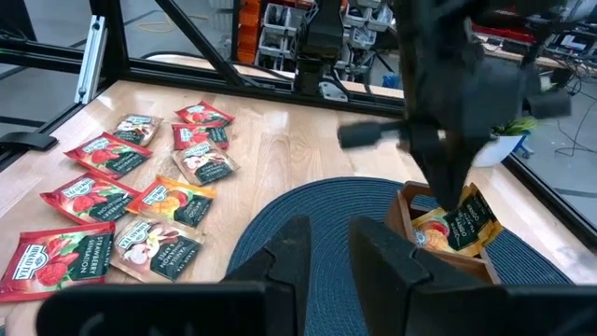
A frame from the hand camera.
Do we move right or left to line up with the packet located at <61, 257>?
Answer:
left
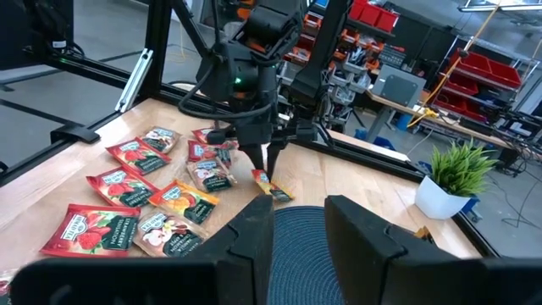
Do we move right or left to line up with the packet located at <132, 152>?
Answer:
left
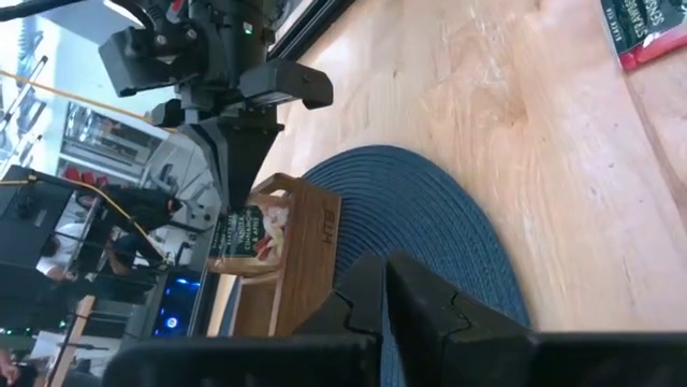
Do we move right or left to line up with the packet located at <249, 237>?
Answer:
left
